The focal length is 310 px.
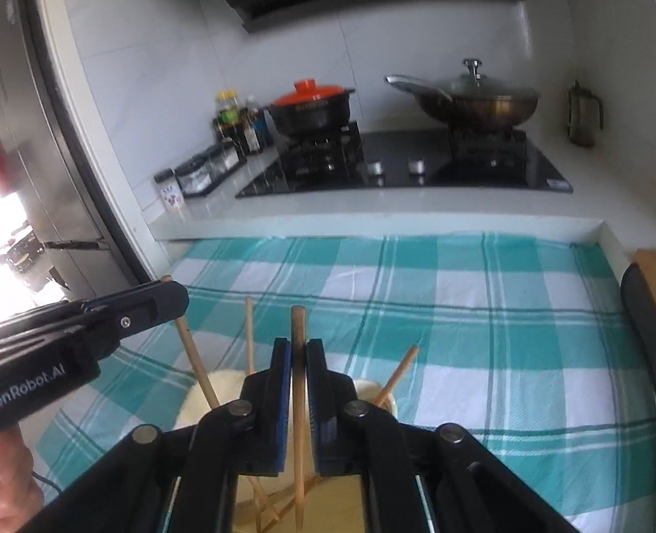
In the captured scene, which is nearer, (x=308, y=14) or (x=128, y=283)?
(x=308, y=14)

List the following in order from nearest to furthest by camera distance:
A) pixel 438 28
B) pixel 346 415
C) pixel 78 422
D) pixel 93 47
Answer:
1. pixel 346 415
2. pixel 78 422
3. pixel 93 47
4. pixel 438 28

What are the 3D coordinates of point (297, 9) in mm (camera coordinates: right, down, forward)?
(-66, -757, 677)

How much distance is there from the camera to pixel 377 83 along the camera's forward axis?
0.860m

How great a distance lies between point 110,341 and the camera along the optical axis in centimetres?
9.3

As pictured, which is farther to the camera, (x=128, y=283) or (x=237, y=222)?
(x=128, y=283)

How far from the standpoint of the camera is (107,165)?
1.891ft

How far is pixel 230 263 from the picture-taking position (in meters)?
0.585

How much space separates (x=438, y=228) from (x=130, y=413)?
1.833ft

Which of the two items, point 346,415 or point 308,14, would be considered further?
point 308,14

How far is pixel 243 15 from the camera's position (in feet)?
2.334

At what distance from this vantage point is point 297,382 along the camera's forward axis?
0.113 metres

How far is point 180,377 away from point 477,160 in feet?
2.298

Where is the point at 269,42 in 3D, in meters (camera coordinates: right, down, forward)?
(-0.178, -0.767, 0.839)

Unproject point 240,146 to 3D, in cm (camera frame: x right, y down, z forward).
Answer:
(-28.5, -40.2, 94.5)

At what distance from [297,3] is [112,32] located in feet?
1.760

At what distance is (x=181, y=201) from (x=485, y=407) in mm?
792

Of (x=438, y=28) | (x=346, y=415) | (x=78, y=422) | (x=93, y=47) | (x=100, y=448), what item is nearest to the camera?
(x=346, y=415)

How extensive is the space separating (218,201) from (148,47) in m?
0.546

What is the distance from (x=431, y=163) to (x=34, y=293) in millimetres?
4999

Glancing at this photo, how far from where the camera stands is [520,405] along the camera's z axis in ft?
0.854

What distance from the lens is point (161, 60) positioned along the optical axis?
0.672 meters

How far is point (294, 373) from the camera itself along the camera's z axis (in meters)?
0.114
